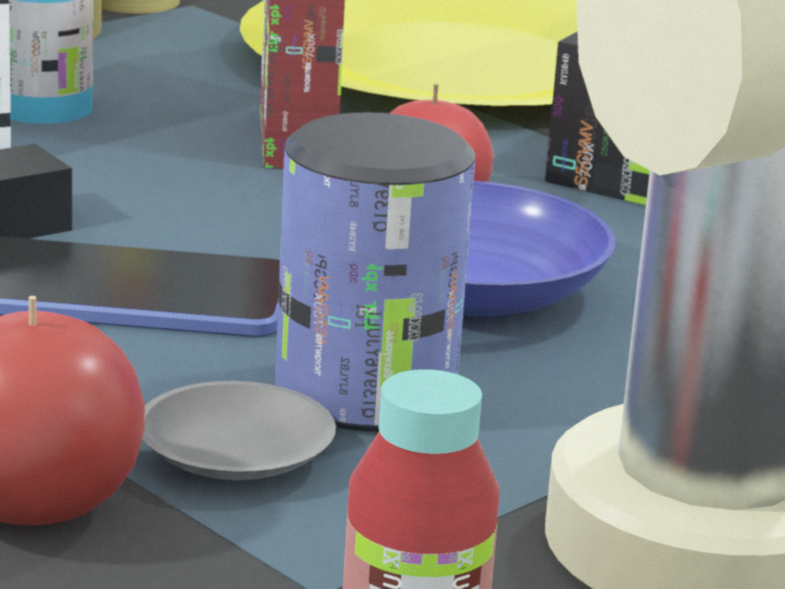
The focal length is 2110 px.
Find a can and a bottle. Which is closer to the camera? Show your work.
Can: at (370, 258), depth ≈ 79.8 cm
Bottle: at (423, 491), depth ≈ 62.0 cm
Compare the depths: 62.0 < 79.8
Closer to the camera: bottle
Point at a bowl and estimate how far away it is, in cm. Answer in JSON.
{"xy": [236, 429], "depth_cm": 81.8}
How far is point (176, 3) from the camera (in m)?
1.374
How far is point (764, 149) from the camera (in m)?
0.661
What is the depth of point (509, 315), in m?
0.945
